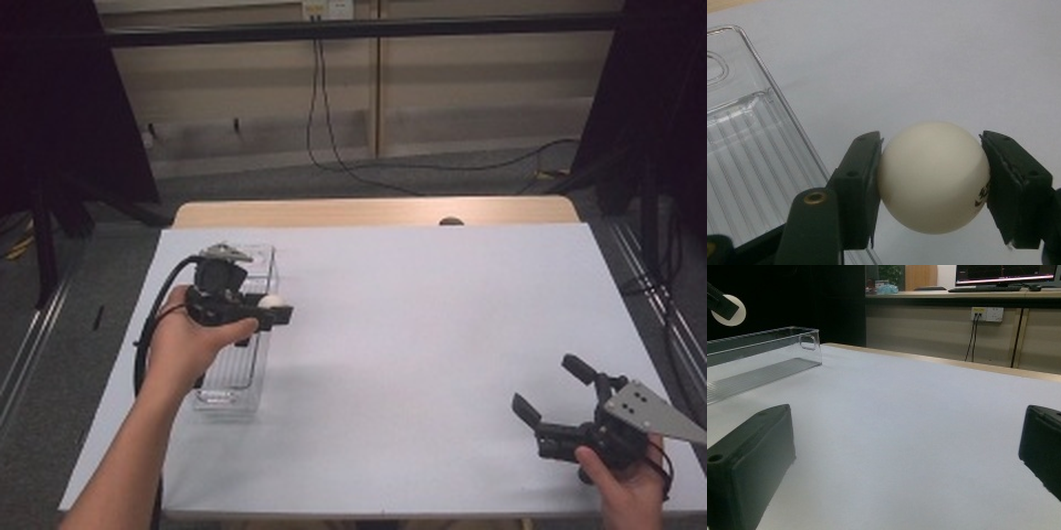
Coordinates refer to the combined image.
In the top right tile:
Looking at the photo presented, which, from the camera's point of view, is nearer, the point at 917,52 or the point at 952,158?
the point at 952,158

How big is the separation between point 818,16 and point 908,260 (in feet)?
0.890

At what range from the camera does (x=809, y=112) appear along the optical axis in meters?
0.251

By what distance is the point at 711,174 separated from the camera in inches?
8.53

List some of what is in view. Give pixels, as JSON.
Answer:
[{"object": "glossy cream plastic ball", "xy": [934, 176]}]

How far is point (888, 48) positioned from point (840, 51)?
0.052m

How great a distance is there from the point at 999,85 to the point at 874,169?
10.06 inches

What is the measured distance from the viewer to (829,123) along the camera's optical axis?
24.9cm

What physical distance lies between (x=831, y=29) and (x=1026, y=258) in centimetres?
29.8

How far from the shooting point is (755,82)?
0.850 ft

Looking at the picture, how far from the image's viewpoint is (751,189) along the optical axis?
0.704 ft

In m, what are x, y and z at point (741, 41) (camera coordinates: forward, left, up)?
(0.279, 0.143, 0.092)

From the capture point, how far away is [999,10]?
0.353m

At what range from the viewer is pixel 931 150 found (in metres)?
0.068

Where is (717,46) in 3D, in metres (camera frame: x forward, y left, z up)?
(0.274, 0.163, 0.085)

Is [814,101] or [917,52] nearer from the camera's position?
[814,101]

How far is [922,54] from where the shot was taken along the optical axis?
11.79 inches

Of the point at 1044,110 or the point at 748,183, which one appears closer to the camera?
the point at 748,183
